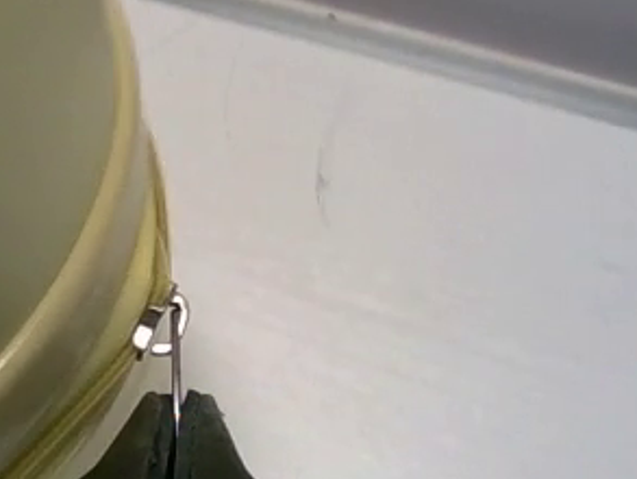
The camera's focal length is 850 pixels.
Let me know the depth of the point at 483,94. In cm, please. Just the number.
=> 34.3
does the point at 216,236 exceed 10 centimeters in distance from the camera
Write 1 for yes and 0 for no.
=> 1
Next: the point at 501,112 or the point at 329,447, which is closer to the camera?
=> point at 329,447
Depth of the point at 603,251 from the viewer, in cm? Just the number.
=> 30.6
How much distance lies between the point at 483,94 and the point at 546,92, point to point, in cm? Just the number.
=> 2.5
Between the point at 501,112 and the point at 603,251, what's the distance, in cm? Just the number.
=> 6.8
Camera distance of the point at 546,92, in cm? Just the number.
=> 34.7
